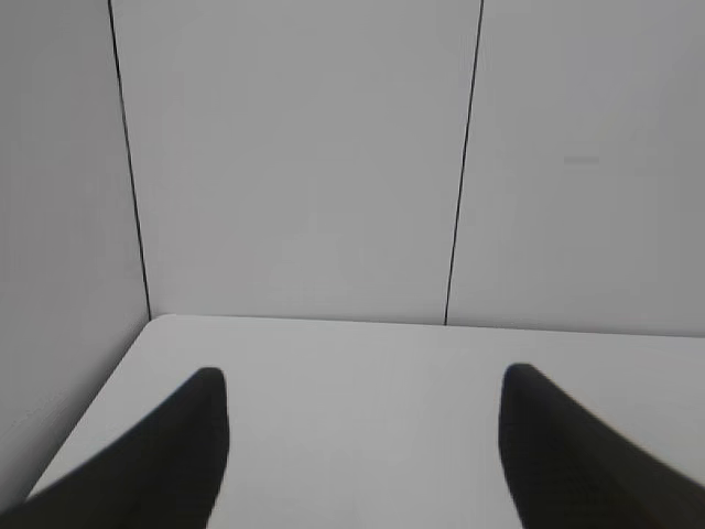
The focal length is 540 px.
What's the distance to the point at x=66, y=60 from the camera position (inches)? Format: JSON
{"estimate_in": 19.6}
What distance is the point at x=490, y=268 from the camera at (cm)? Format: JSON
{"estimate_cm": 66.2}
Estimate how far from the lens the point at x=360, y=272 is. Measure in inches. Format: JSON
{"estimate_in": 26.5}
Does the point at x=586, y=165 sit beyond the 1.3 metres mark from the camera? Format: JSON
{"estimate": false}
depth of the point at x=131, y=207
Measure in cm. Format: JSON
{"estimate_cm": 64.2}
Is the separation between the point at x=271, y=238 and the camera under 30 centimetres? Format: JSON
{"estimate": false}
